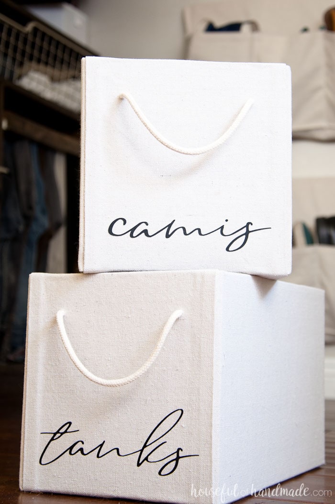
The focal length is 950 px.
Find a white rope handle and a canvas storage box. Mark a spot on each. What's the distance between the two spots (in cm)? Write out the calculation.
White rope handle: at (183, 149), depth ≈ 96.3 cm
Canvas storage box: at (186, 166), depth ≈ 98.0 cm
Gap across the image ≈ 1.6 cm
Depth gap = 98.0 − 96.3 = 1.7 cm
Straight-line distance = √(gap across the image² + depth gap²) = √(1.6² + 1.7²) = 2.3 cm
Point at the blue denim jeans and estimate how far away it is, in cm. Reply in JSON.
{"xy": [29, 255], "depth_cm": 210.0}
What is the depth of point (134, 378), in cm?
92.8
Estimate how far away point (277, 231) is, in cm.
97.8
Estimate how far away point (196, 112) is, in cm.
98.4
